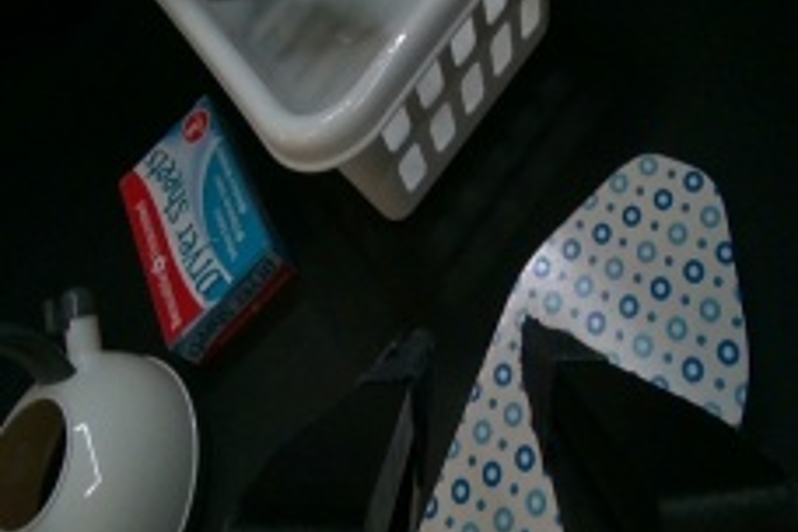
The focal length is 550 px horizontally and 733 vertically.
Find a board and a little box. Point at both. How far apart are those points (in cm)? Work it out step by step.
Board: at (628, 285), depth ≈ 25.9 cm
Little box: at (201, 218), depth ≈ 36.7 cm
Gap across the image ≈ 25.3 cm
Depth gap = 36.7 - 25.9 = 10.8 cm
Straight-line distance = sqrt(gap across the image^2 + depth gap^2) = sqrt(25.3^2 + 10.8^2) = 27.5 cm
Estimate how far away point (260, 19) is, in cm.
45.1
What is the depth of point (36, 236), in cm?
46.7
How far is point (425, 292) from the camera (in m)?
0.338
